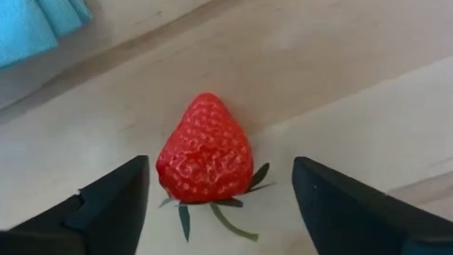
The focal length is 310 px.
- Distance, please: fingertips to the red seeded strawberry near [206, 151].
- Approximately 0.8 inches
